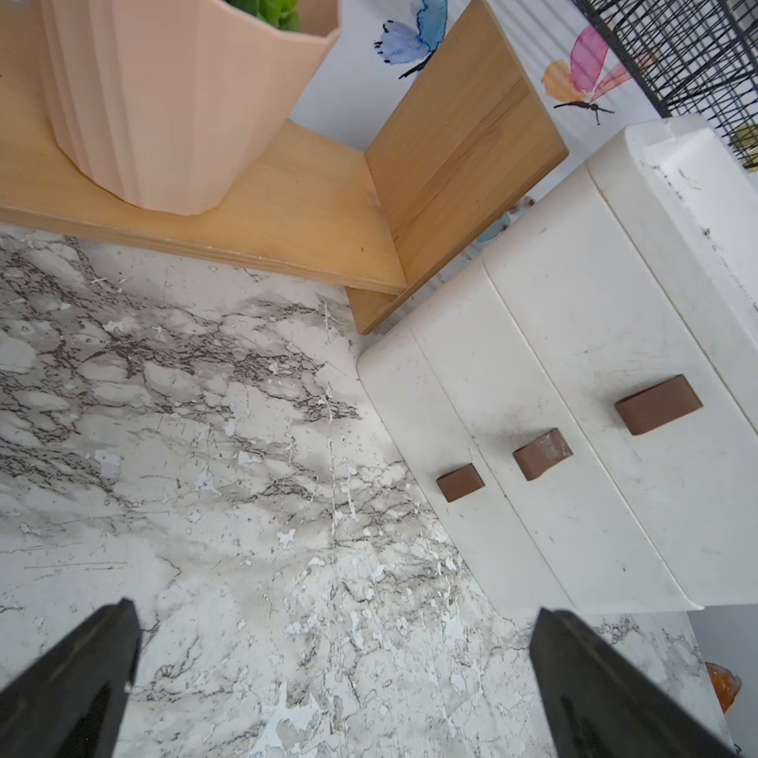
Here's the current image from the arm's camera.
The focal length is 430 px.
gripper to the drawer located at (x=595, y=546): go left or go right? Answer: right
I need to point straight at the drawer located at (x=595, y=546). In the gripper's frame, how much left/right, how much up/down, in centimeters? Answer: right by 16.7 centimeters; down by 12.0 centimeters
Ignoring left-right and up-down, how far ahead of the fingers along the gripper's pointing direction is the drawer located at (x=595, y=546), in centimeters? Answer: around 13.7 centimeters
